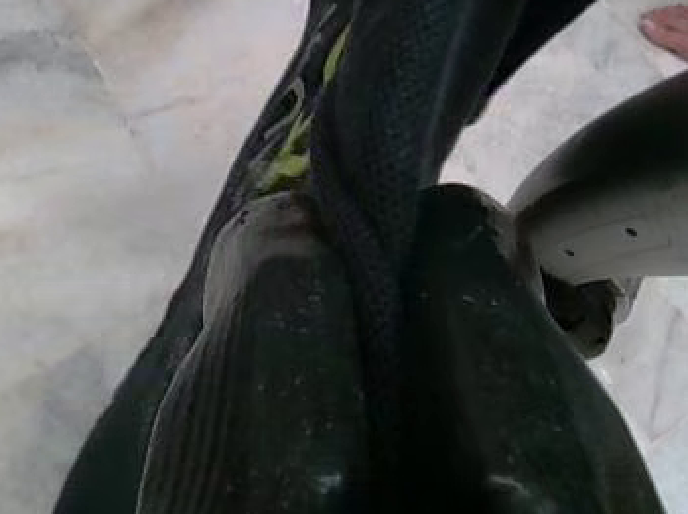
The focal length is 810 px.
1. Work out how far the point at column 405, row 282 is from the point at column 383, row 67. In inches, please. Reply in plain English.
Looks like 0.8 in.
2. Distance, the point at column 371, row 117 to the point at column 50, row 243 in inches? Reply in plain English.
Roughly 29.6 in in a straight line.
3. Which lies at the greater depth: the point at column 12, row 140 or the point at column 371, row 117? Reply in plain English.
The point at column 12, row 140 is more distant.
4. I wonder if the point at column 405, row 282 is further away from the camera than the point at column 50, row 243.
No
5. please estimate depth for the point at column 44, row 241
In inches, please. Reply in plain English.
Somewhere near 30.2 in.
